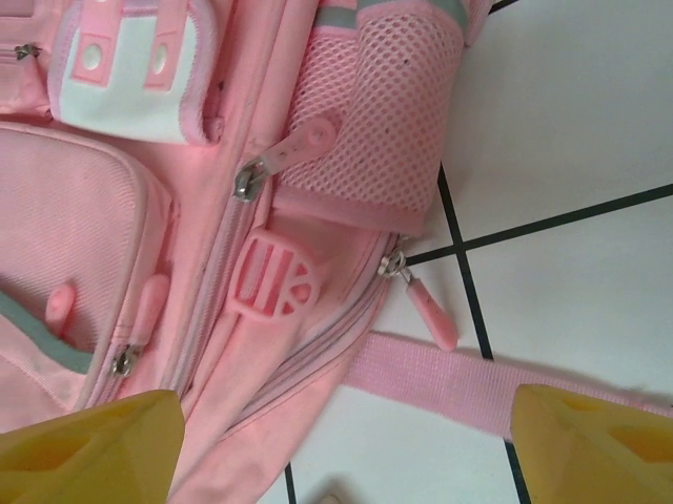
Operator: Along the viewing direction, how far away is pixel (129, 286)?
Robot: 16.8 cm from the camera.
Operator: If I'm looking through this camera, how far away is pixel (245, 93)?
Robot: The camera is 16.5 cm from pixel (245, 93).
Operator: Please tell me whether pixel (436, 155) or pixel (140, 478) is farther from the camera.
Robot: Probably pixel (436, 155).
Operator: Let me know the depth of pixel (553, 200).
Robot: Approximately 15.9 cm.
